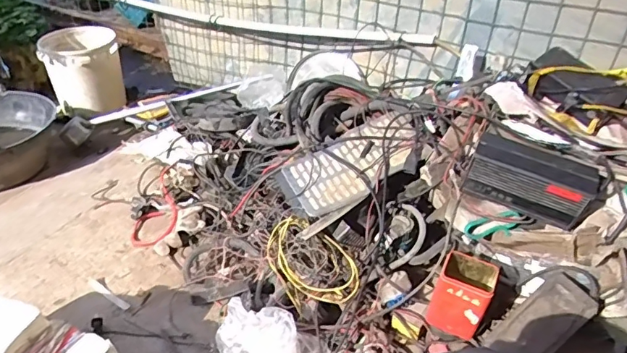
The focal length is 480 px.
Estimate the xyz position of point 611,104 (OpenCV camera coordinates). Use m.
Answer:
(0.522, -0.126, 0.845)

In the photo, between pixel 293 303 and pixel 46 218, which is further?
pixel 46 218

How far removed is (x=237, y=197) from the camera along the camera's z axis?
3.909 ft

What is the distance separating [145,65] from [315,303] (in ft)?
4.318

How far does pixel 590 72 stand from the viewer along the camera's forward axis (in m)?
0.875

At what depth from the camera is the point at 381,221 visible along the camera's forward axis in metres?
0.937

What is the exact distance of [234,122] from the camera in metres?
1.342

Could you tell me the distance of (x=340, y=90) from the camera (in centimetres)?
106.3

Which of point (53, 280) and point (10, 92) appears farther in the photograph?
point (10, 92)

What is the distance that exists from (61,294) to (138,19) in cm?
136.0

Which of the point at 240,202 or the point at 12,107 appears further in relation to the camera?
the point at 12,107

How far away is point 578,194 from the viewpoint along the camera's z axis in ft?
2.385

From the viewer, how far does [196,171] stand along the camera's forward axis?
122.8 cm

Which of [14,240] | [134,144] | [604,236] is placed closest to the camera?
[604,236]

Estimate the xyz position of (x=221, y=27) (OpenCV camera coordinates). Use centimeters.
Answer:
(-28.1, -45.5, 146.8)

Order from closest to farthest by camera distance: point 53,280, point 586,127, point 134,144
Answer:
point 586,127 < point 53,280 < point 134,144

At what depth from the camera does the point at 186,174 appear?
1.231 metres

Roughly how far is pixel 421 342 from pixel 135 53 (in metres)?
1.638

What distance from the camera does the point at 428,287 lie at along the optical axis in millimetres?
949

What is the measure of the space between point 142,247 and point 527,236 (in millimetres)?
804

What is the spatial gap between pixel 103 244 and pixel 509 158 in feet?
2.907

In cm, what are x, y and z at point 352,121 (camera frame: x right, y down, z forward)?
(8.7, -12.2, 108.1)

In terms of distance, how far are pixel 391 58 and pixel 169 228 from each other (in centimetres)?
67.8
